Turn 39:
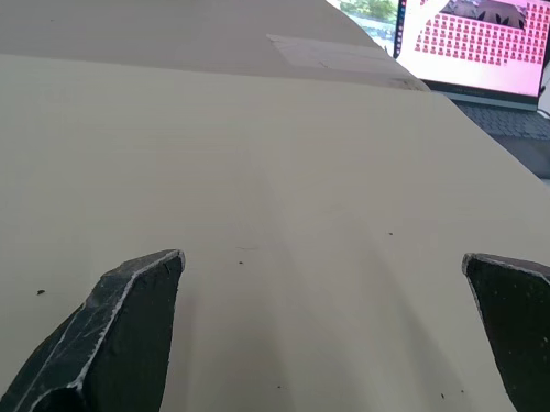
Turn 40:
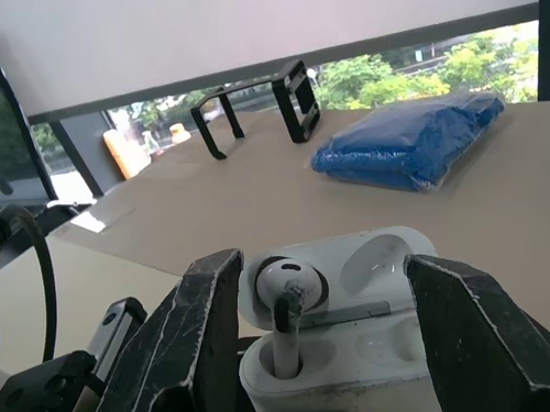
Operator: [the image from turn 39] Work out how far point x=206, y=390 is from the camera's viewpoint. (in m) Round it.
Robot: roughly 0.09 m
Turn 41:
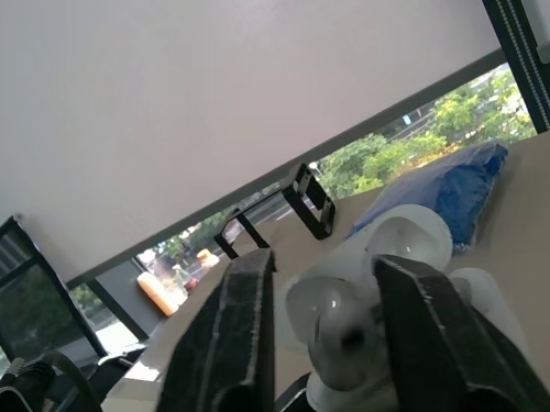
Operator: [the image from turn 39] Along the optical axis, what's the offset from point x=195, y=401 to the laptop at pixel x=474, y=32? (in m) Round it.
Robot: roughly 0.62 m
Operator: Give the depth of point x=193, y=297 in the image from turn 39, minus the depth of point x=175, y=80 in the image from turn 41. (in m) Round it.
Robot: -0.84 m
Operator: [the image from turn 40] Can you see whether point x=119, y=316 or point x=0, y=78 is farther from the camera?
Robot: point x=0, y=78
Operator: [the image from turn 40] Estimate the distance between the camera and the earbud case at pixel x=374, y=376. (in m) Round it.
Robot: roughly 0.09 m
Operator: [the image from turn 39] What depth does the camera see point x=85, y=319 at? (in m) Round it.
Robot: roughly 0.07 m
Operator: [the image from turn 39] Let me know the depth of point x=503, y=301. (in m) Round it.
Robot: roughly 0.08 m
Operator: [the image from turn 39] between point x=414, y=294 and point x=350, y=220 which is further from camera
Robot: point x=350, y=220
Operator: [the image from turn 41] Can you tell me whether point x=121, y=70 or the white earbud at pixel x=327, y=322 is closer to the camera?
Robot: the white earbud at pixel x=327, y=322
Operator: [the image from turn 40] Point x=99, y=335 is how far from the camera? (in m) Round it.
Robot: roughly 0.16 m
